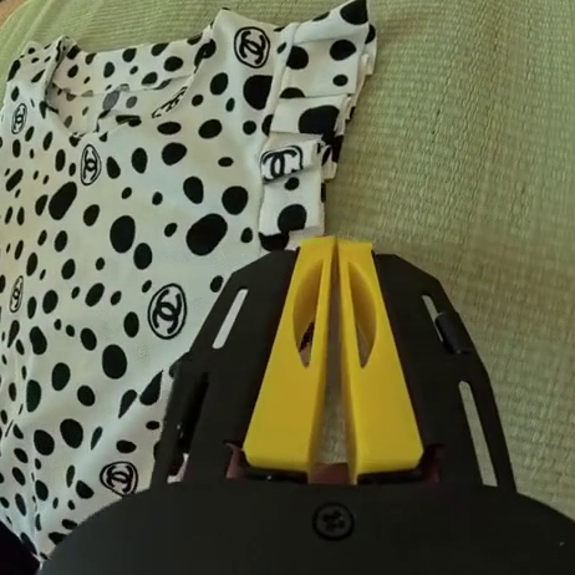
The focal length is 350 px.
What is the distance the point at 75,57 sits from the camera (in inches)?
11.44

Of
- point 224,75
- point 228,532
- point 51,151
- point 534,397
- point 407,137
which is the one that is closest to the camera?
point 228,532

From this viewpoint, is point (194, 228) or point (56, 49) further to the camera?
point (56, 49)

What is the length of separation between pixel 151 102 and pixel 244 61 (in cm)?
8.8

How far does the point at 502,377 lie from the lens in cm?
15.2

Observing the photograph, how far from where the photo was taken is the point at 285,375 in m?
0.08

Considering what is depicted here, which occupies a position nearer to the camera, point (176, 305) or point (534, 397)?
point (534, 397)

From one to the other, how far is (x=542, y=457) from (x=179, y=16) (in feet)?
1.40

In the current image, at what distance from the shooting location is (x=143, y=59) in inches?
9.89

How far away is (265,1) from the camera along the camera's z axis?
0.738ft

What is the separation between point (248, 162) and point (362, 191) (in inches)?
2.85

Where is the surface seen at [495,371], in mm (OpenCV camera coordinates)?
(104, 45, 153)

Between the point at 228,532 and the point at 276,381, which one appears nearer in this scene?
the point at 228,532

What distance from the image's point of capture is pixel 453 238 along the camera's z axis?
0.542 ft

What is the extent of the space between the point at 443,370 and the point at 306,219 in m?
0.13

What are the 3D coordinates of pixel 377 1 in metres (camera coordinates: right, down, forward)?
(0.060, -0.207, 0.193)

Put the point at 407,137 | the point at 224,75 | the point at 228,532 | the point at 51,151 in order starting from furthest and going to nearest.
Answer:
the point at 51,151 → the point at 224,75 → the point at 407,137 → the point at 228,532

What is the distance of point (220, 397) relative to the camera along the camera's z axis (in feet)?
0.24

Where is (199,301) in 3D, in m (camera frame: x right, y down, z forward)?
(-0.052, 0.009, 0.204)

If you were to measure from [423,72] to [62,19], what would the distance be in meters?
0.48

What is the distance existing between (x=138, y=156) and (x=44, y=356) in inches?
7.00

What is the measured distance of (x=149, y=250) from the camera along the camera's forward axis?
0.737ft

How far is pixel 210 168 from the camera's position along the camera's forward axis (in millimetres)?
211
